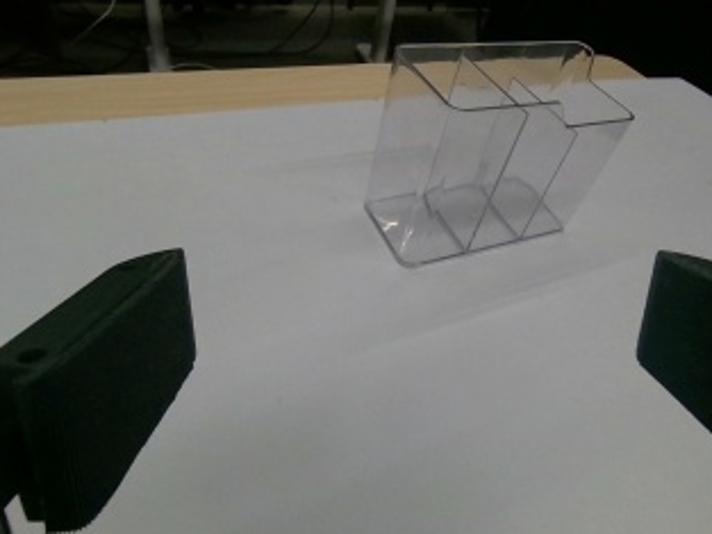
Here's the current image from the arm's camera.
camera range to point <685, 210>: 14 inches
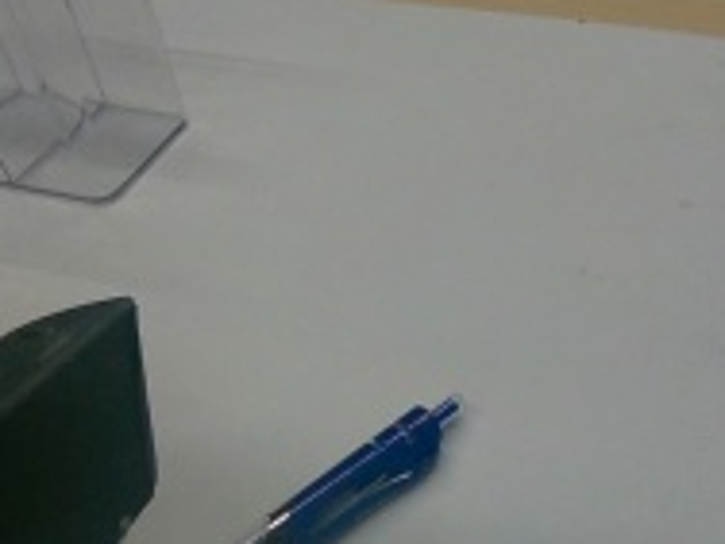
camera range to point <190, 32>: 16 inches
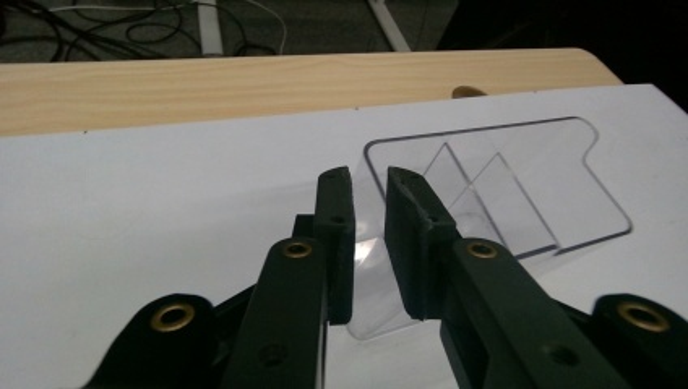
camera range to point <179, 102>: 11 inches
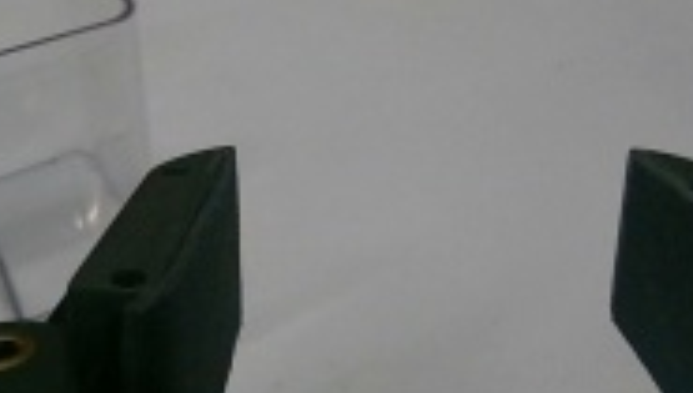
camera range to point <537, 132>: 12 inches
